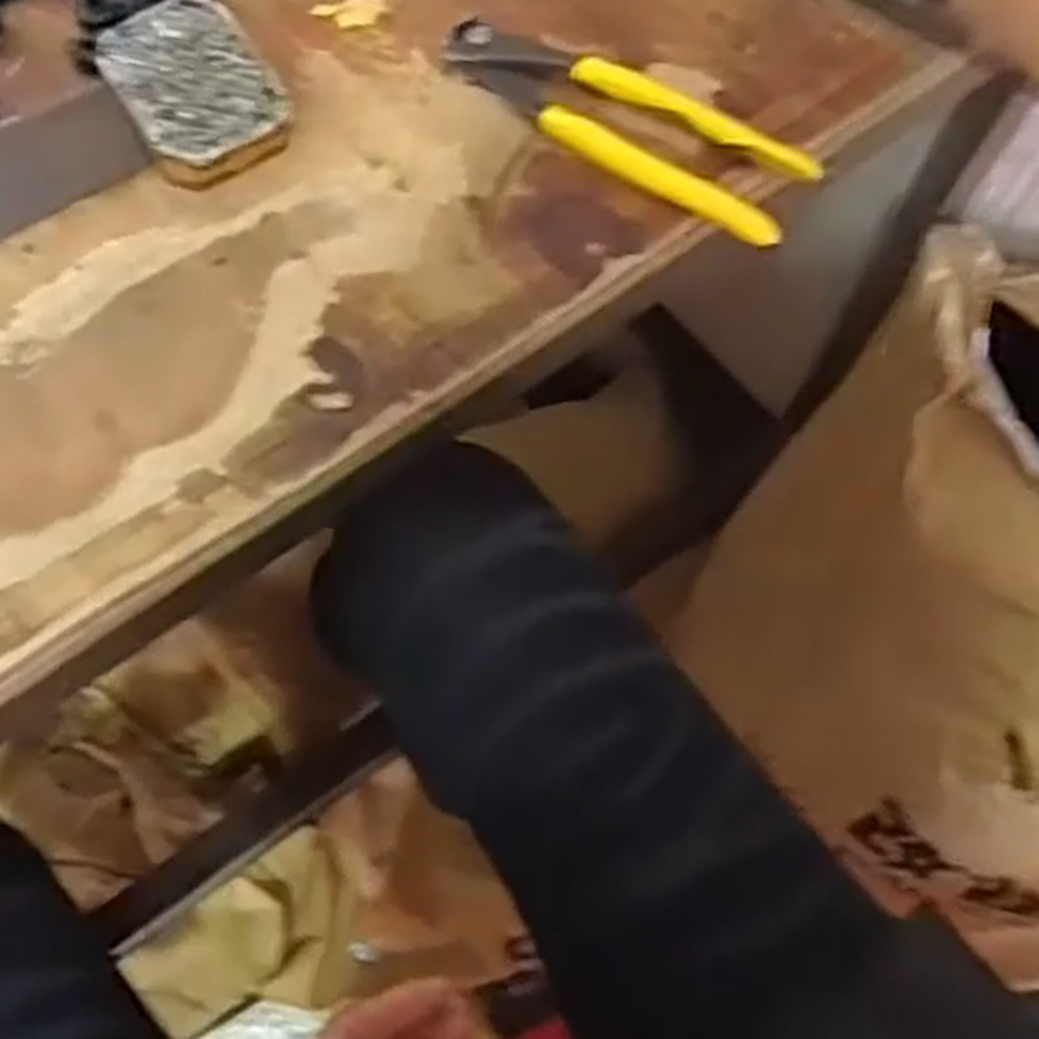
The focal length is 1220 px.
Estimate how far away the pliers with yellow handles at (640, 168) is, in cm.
52.1
